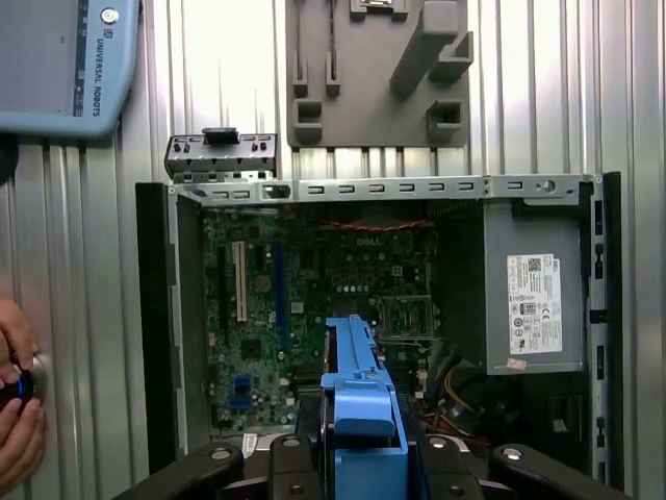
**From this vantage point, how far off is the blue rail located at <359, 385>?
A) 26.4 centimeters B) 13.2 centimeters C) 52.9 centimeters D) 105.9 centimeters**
B) 13.2 centimeters

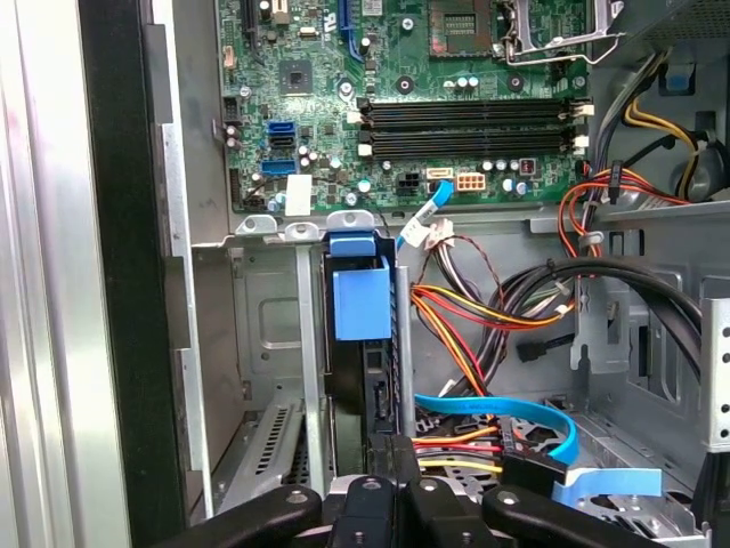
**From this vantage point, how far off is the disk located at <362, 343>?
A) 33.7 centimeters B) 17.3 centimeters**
B) 17.3 centimeters

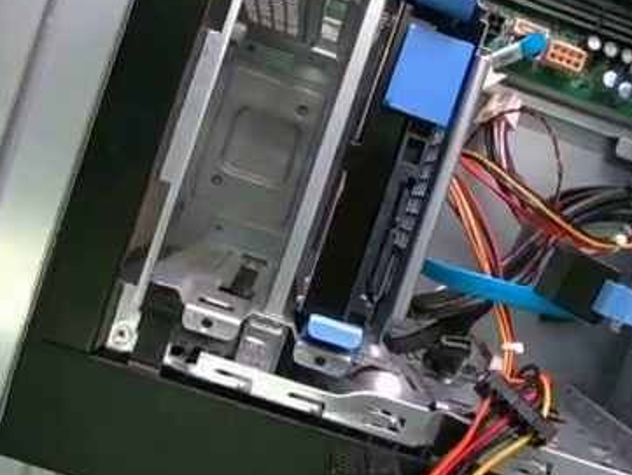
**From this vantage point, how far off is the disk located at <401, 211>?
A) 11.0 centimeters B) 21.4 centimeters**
B) 21.4 centimeters

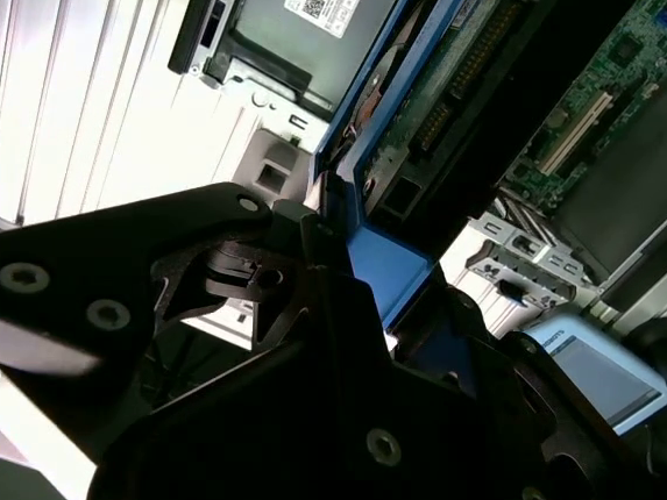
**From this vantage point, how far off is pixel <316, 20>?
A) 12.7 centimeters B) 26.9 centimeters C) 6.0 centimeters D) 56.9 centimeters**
B) 26.9 centimeters

